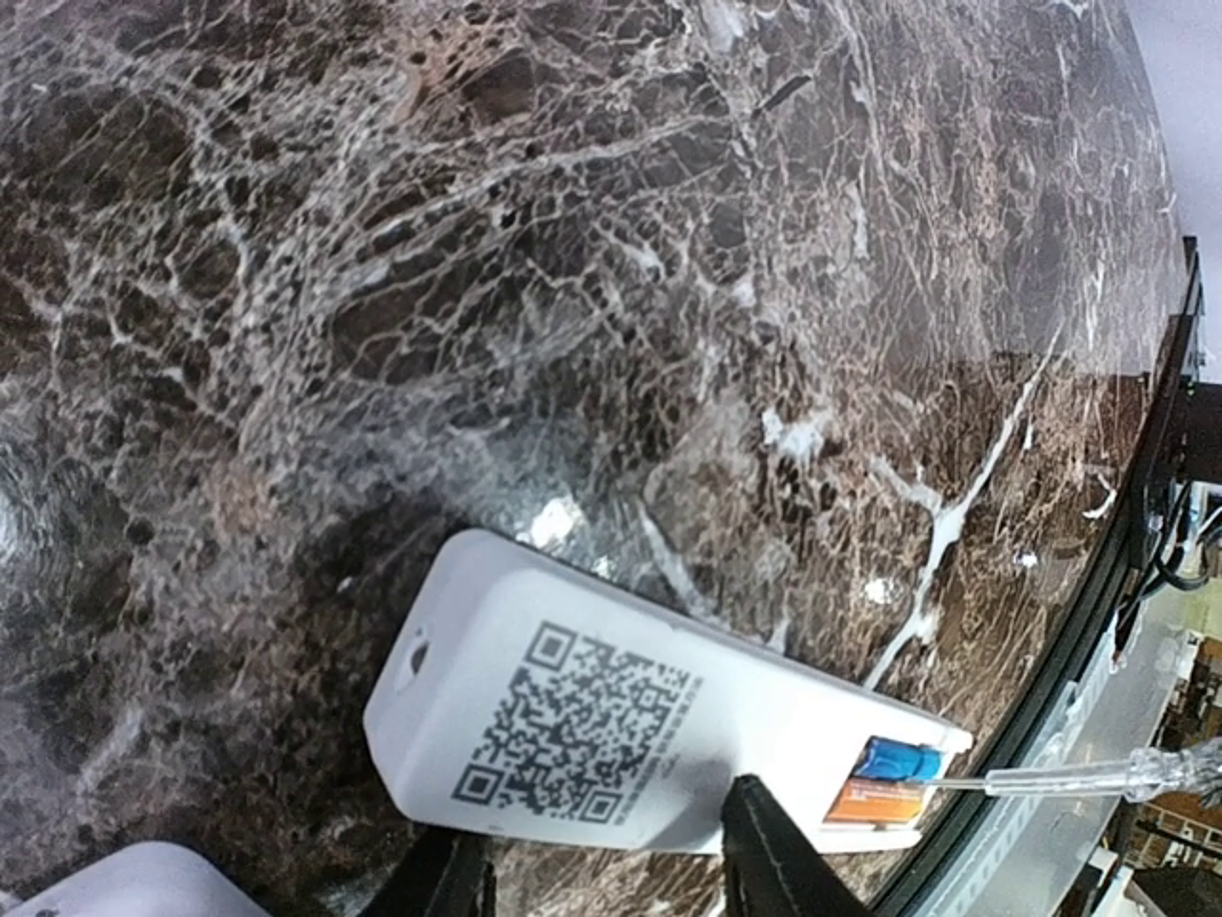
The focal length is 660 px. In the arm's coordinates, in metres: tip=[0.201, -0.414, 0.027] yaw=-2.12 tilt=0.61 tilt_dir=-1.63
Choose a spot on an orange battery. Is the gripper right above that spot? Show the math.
Orange battery: at (867, 801)
Where the gripper would land: (610, 807)
Gap right in the picture ≈ 0.061 m
Gap up in the picture ≈ -0.026 m
Picture right, in the arm's axes = (cos(yaw), sin(yaw)) = (cos(-2.12), sin(-2.12)) = (-0.522, -0.853)
Picture up, in the arm's axes = (-sin(yaw), cos(yaw)) = (0.853, -0.522)
Move = gap right * picture right + gap up * picture up = 0.061 * (-0.522, -0.853) + (-0.026) * (0.853, -0.522) = (-0.054, -0.038) m
Target = tip + move = (0.201, -0.414) + (-0.054, -0.038) = (0.147, -0.452) m
Length of the move = sqrt((-0.054)^2 + (-0.038)^2) = 0.066 m
Lined up (within 0.02 m)? 0.066 >= 0.02, so no
